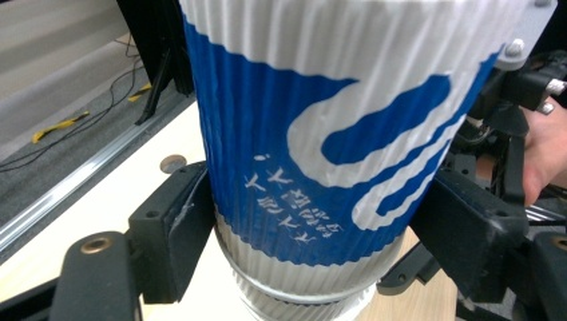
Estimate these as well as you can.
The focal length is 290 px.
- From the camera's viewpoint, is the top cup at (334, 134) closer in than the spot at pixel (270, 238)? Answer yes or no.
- Yes
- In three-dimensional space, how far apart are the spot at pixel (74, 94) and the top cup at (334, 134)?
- About 208.6 cm
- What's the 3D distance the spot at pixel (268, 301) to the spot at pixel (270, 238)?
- About 3.2 cm
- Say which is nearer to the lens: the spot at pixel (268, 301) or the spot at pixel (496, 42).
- The spot at pixel (496, 42)
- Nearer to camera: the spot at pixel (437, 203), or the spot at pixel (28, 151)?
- The spot at pixel (437, 203)
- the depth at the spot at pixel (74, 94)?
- About 168.5 cm
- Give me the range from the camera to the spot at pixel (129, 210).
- About 48.0 cm
